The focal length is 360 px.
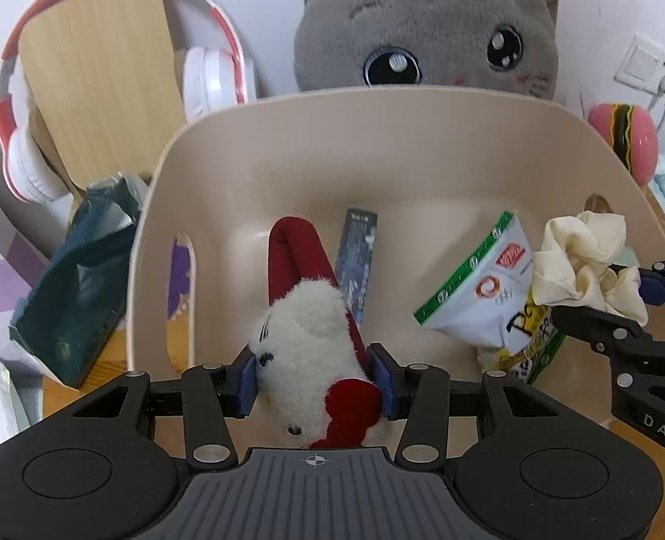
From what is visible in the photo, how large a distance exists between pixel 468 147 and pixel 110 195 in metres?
0.274

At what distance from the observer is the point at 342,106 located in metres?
0.201

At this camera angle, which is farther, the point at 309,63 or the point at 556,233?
the point at 309,63

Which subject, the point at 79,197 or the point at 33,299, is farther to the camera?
the point at 79,197

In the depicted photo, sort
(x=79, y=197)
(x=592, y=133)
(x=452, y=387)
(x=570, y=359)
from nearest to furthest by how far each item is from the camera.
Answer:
(x=452, y=387) → (x=592, y=133) → (x=570, y=359) → (x=79, y=197)

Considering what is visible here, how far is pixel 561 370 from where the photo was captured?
23.2cm

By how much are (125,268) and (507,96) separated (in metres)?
0.306

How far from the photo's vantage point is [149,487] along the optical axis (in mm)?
48

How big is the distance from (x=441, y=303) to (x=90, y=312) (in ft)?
0.806

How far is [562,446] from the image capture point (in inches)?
2.23

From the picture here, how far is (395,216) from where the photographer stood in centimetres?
28.7

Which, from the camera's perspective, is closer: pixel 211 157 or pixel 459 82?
pixel 211 157

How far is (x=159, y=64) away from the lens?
8.44 inches

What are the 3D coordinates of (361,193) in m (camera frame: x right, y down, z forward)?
(0.023, -0.058, 0.267)

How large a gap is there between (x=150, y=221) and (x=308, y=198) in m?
0.133

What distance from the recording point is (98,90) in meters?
0.212

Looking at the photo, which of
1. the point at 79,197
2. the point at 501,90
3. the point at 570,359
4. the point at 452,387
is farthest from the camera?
the point at 79,197

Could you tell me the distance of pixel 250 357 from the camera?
0.119 meters

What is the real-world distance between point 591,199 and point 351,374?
9.34 inches

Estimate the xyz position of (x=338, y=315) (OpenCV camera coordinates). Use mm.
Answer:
(2, 16, 123)

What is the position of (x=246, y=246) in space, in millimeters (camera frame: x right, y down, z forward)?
(-68, -19, 273)

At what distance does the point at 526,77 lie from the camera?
0.833ft

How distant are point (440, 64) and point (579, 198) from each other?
0.152m
